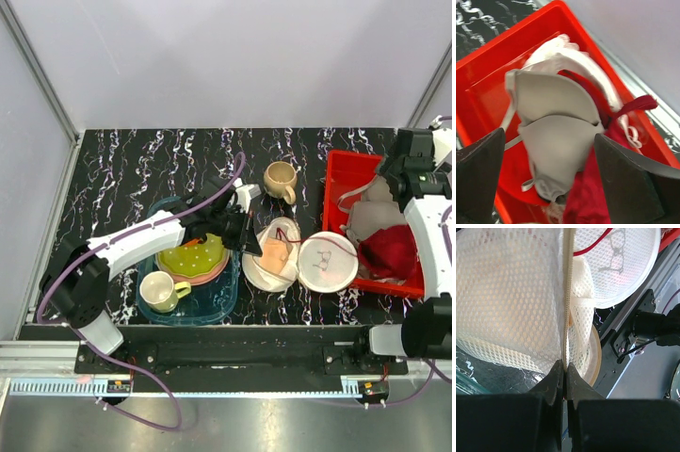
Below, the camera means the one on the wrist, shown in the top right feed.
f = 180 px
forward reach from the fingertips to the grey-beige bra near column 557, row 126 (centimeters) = 8.4
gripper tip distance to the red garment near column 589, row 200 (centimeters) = 16.5
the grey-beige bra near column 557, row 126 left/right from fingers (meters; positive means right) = 0.014
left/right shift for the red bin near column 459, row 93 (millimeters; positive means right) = -188
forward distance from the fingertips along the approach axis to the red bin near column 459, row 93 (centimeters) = 19.8
